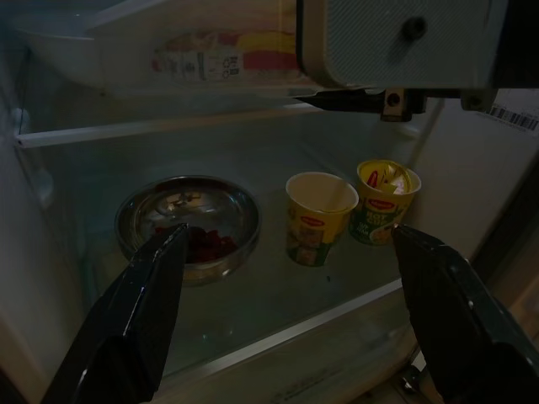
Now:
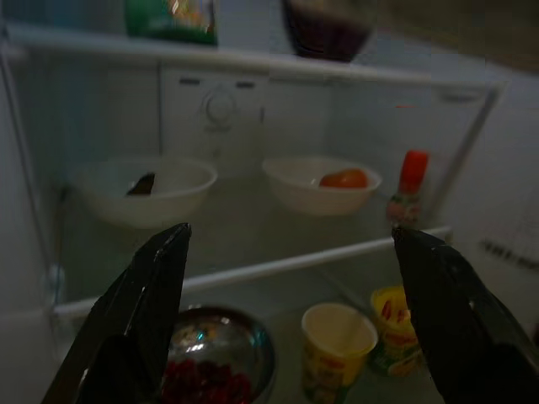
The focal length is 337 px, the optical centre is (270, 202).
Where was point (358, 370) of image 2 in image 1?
[338, 229]
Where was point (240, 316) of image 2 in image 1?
[224, 186]
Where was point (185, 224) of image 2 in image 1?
on the gripper
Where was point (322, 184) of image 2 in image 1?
hidden
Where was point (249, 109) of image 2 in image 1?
out of view
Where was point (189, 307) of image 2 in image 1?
[174, 178]
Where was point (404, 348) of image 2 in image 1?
[386, 212]
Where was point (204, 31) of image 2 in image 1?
out of view
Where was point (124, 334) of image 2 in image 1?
on the gripper
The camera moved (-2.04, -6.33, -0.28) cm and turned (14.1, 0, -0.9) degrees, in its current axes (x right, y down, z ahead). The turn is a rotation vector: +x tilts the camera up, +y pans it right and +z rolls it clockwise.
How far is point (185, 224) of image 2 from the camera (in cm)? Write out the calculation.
In image 1: it moves with the camera, so can't triangulate
Estimated depth ≈ 10.3 cm
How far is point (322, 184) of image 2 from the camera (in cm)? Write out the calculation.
In image 1: hidden, so can't triangulate
Estimated depth ≈ 42.2 cm
